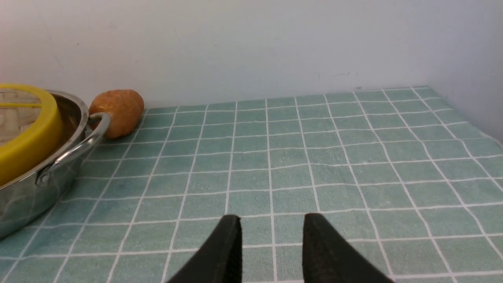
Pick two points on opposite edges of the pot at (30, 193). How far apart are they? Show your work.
Actual size ≈ 15.6 cm
Edge pixels: (18, 229), (82, 100)
Size in the image = √((82 - 18)² + (229 - 100)²) = 144 px
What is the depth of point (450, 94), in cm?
58.0
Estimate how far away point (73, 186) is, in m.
0.417
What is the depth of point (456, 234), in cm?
31.0
